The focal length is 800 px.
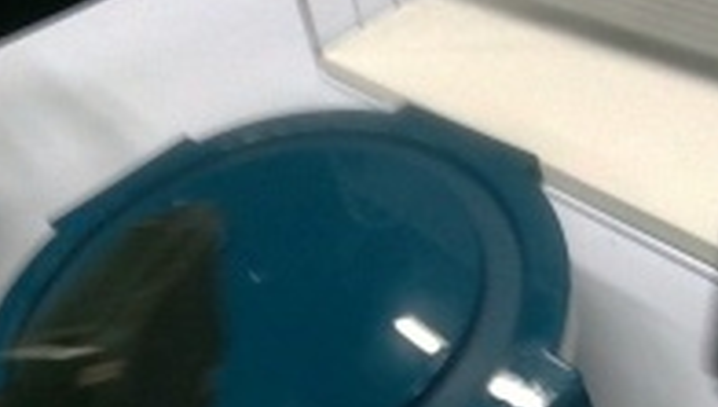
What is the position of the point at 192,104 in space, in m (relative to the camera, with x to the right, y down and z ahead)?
(-0.083, -0.049, 0.406)

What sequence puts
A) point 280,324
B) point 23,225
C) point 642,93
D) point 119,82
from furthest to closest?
point 119,82, point 23,225, point 642,93, point 280,324

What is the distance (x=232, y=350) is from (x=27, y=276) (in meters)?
0.073

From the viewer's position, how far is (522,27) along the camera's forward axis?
37.0 cm

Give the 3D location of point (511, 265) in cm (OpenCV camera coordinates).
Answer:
(3.5, 1.5, 18.4)

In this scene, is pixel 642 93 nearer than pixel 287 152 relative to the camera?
No

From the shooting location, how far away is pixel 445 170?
0.213 m

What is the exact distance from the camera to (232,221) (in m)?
0.216

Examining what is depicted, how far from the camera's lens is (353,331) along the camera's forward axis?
0.178 metres

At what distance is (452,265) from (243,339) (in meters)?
0.051

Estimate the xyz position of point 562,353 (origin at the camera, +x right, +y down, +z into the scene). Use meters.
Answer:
(0.043, 0.032, 0.166)

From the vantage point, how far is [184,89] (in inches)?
16.44

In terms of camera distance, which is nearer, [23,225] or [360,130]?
[360,130]

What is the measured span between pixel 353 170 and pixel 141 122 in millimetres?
212

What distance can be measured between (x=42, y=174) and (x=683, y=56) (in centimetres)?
29.5

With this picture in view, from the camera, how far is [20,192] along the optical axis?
37.6 centimetres

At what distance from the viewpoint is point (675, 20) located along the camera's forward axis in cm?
34.8

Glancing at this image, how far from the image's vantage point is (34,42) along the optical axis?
50.2 cm

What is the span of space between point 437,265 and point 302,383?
4.3cm

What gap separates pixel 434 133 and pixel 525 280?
2.39 inches

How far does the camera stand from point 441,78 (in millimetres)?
353

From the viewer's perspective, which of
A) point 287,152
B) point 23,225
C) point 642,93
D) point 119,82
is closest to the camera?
point 287,152
